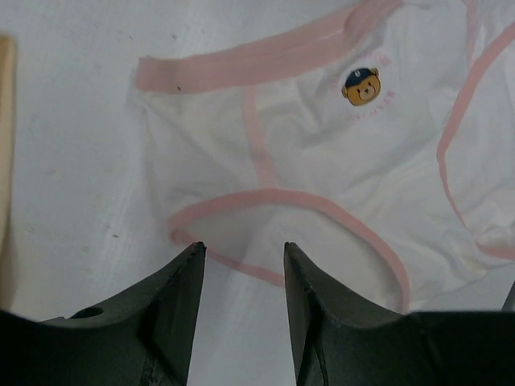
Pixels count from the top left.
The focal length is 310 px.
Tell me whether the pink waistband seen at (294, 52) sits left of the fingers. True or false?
False.
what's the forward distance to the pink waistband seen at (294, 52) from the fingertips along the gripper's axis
Around 10.6 centimetres.
